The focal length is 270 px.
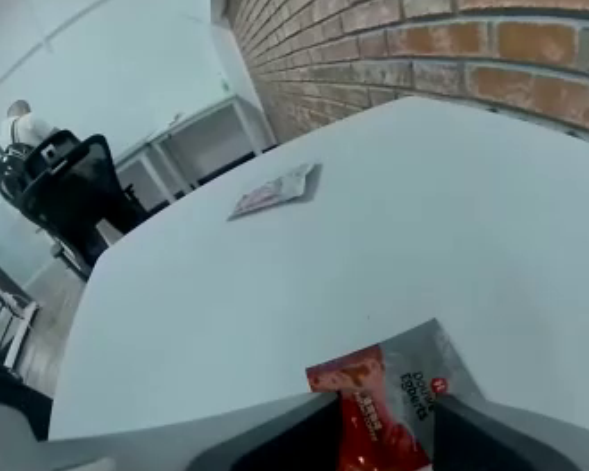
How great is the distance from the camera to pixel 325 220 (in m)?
0.222

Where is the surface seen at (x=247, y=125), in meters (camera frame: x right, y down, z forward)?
(-0.464, -1.002, 2.546)

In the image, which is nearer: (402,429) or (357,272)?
(402,429)

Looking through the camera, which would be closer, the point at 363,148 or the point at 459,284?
the point at 459,284

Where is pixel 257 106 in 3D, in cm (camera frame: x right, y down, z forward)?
(-40.4, -126.1, 267.7)

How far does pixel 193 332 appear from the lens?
191 millimetres

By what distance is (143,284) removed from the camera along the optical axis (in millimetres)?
281

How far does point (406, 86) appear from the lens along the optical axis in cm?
44.6

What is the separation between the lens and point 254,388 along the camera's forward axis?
5.35 inches

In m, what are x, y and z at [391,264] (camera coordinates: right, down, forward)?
(0.058, 0.018, 0.156)

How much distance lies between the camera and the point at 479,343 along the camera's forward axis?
0.095m

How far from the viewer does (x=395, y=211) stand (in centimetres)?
19.5

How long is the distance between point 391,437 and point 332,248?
0.130m

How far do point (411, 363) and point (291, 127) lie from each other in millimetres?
1766

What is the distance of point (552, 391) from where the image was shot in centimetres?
6.3

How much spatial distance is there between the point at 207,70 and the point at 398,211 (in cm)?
284.6

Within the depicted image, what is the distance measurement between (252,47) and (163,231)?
182.4cm

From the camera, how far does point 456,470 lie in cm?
5.7

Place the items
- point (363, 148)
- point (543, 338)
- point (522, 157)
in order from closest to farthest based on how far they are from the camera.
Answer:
point (543, 338)
point (522, 157)
point (363, 148)

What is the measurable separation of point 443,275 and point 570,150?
0.674 ft

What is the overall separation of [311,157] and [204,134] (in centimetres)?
278.5

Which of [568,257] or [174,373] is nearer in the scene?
[568,257]

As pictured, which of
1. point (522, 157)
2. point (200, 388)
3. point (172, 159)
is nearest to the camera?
point (200, 388)
